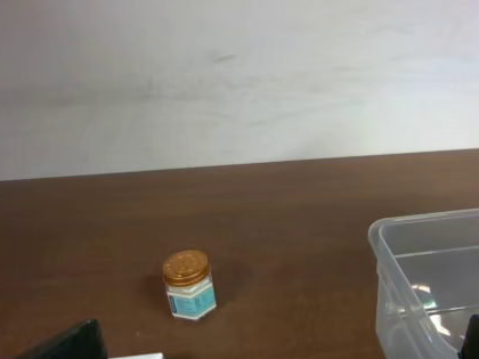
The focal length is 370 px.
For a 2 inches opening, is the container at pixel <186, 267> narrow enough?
yes
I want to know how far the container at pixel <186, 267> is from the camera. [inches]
12.2 inches
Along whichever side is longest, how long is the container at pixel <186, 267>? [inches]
2.4 inches
